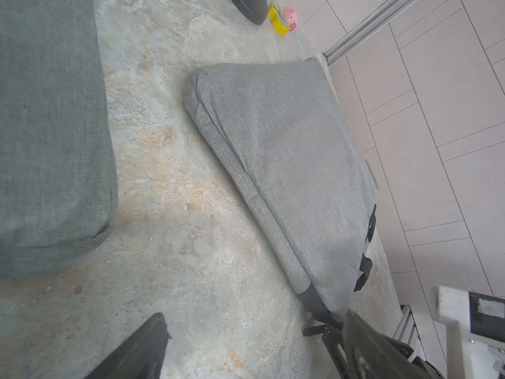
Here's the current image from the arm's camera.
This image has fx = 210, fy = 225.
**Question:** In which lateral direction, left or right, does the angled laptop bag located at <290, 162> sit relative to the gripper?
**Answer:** Right.

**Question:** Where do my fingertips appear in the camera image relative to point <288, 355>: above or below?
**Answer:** Above.

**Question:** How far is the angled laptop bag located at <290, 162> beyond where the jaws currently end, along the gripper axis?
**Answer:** 18.4 cm.

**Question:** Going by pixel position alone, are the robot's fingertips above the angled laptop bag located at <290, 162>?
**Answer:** No.

